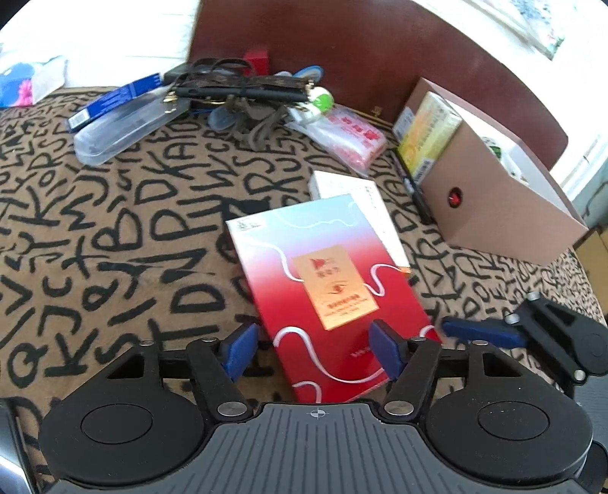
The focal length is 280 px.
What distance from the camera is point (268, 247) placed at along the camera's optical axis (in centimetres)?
17.8

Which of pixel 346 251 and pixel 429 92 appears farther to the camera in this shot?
pixel 429 92

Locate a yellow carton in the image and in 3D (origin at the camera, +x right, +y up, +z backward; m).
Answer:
(429, 133), at (0.147, 0.159, -0.318)

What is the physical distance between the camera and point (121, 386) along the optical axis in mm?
60

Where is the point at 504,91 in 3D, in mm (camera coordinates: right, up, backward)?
(367, 323, -386)

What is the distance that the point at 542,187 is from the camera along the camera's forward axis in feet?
1.36

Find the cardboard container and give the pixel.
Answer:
(494, 205)

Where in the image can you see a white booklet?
[361,198]

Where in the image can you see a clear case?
(125, 129)

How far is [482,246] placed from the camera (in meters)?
0.32

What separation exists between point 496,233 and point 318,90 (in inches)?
11.53

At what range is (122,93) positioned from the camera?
18.3cm

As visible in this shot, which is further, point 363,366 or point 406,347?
point 363,366

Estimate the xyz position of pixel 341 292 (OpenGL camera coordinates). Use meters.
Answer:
(0.016, -0.021, -0.172)

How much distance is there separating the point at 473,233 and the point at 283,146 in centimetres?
24.3

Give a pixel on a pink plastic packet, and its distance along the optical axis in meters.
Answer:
[350, 133], 0.327 meters

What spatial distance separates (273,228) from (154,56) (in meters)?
0.39

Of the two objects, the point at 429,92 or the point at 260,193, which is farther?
the point at 429,92

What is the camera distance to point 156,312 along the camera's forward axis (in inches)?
5.95

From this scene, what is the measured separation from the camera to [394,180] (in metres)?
0.35

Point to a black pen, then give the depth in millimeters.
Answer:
(414, 186), 336 millimeters

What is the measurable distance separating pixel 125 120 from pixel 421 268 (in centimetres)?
32.1

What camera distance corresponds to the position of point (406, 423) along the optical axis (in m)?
0.06
